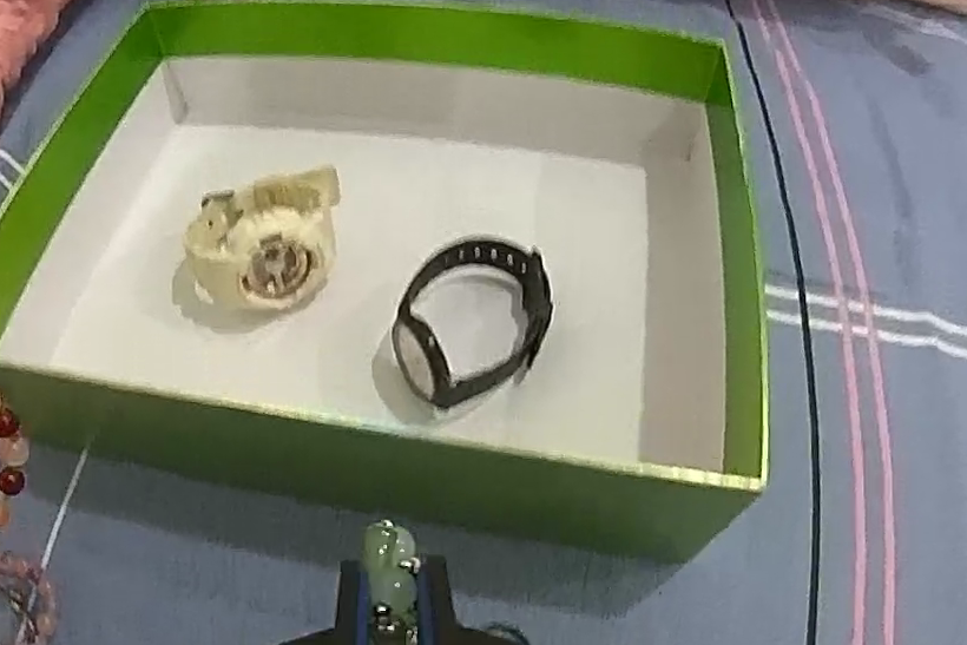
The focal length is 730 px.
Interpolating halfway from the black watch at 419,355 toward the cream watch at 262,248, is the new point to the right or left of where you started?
Left
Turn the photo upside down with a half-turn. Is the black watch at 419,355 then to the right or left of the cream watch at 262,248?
Left
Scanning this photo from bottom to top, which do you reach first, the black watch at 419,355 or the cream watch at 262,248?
The black watch
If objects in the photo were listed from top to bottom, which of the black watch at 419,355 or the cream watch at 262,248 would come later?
The black watch
